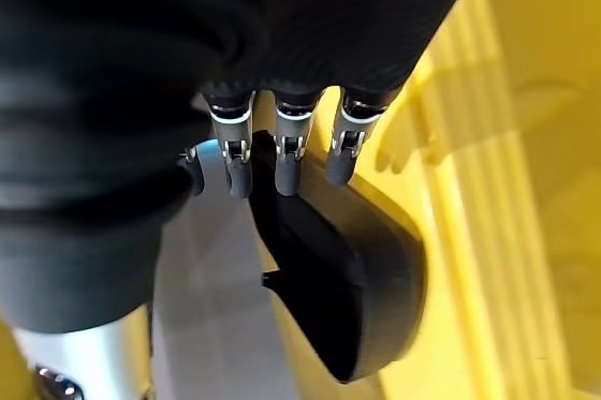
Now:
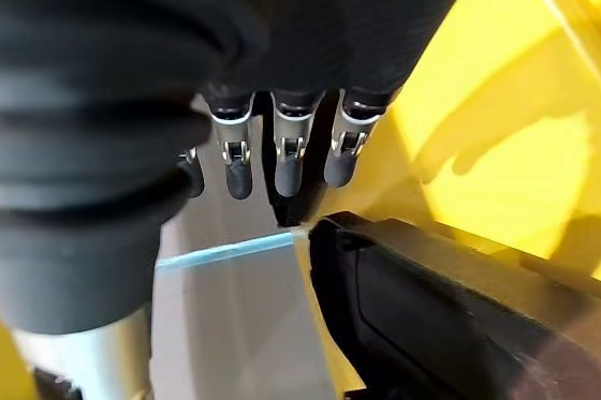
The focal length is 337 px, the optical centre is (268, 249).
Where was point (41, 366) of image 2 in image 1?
on the gripper
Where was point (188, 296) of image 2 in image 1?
hidden
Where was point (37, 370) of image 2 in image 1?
on the gripper
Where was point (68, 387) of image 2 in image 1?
on the gripper
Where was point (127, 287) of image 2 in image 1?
on the gripper
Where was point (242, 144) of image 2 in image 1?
on the gripper
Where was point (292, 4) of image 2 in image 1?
on the gripper
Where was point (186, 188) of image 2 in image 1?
on the gripper
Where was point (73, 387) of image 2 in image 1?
on the gripper
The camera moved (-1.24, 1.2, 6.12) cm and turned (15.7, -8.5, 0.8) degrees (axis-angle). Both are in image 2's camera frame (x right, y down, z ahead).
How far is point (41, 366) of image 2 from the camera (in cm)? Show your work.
Match in image 1: it moves with the camera, so can't triangulate
Depth by eye ≈ 7.2 cm
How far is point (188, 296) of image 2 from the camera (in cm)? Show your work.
Match in image 1: hidden, so can't triangulate
Depth by eye ≈ 86.4 cm
